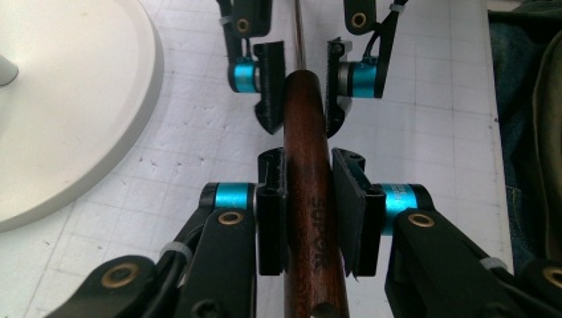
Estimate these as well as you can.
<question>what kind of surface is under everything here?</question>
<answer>It's a white, flat surface with faint grid lines, likely a tabletop.</answer>
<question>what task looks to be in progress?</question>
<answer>gripping a tool by its handle</answer>
<question>So how far away from us is the wooden handle at pixel column 305, row 151 in this picture? In mm, please.</question>
<answer>98 mm.</answer>
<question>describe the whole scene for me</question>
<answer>Black gripper fingers with teal metallic joints sit on both sides of a dark brown wooden handle that has a thin metal shaft at its far end. Below is a white surface with faint grid lines. A round white disc-shaped object is at the left, and dark fabric is at the right edge.</answer>
